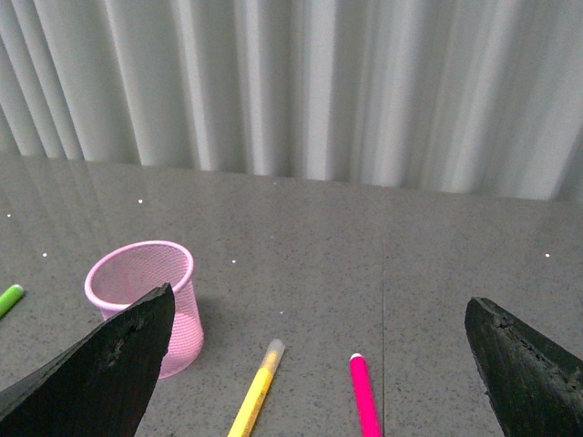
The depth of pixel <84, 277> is forty-five centimetres.
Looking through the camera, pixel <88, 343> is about seven centimetres away.
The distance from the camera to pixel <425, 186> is sixty-eight centimetres.
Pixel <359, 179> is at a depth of seventy-one centimetres.
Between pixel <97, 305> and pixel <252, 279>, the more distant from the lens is pixel <252, 279>.
